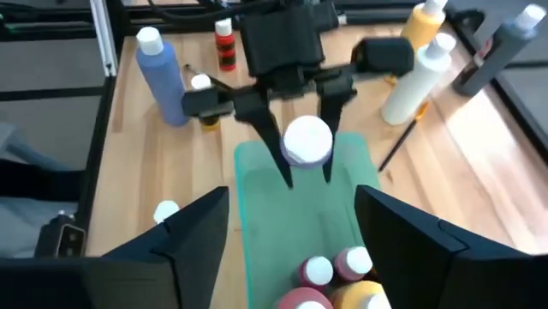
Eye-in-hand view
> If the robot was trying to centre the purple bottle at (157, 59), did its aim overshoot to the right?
Yes
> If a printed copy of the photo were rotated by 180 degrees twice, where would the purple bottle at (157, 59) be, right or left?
Left
